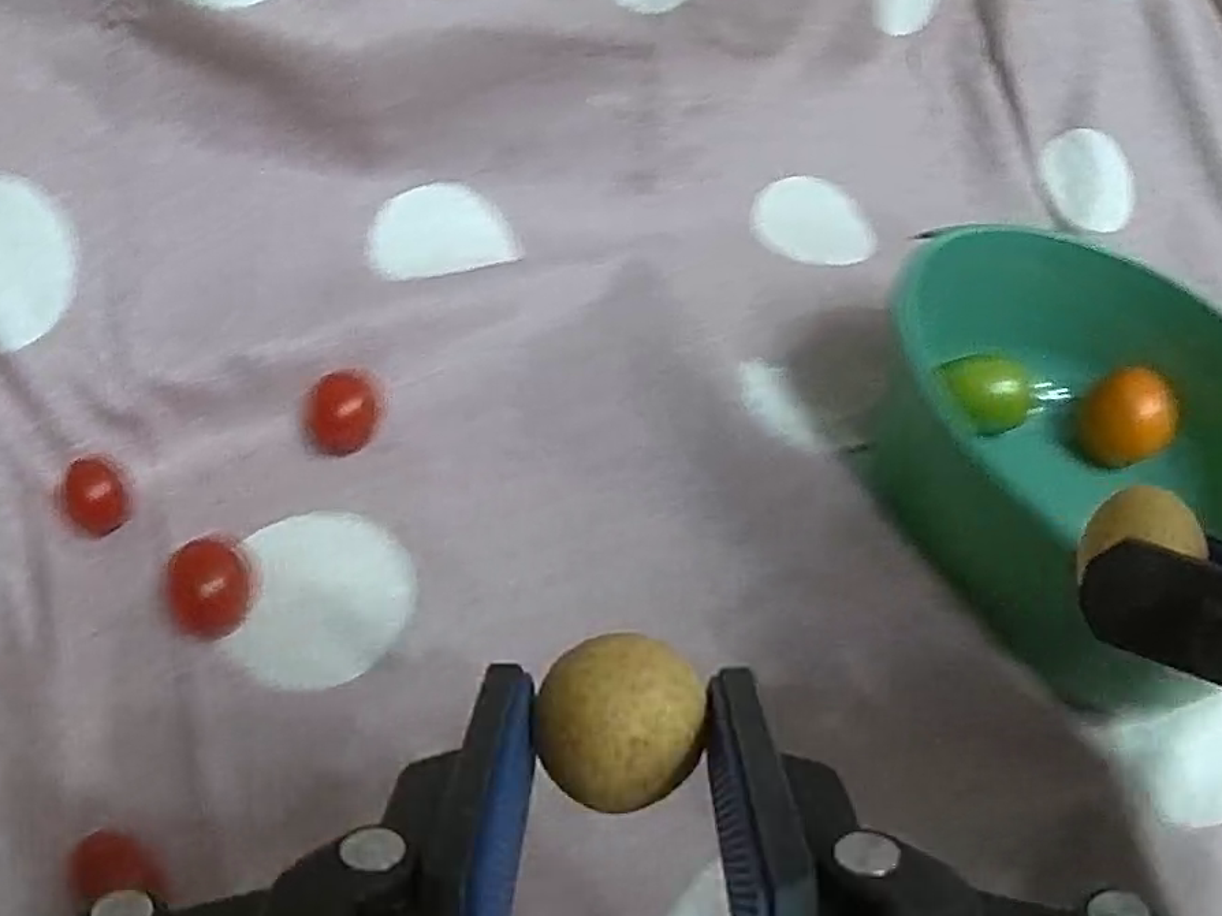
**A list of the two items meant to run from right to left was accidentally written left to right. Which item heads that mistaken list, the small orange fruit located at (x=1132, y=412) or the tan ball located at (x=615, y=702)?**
The tan ball.

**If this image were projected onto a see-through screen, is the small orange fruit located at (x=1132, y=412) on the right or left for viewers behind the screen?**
Left.

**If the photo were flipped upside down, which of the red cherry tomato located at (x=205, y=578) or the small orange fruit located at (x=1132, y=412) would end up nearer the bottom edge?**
The small orange fruit.

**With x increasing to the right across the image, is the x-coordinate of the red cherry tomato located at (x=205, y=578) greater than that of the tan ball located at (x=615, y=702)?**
No.

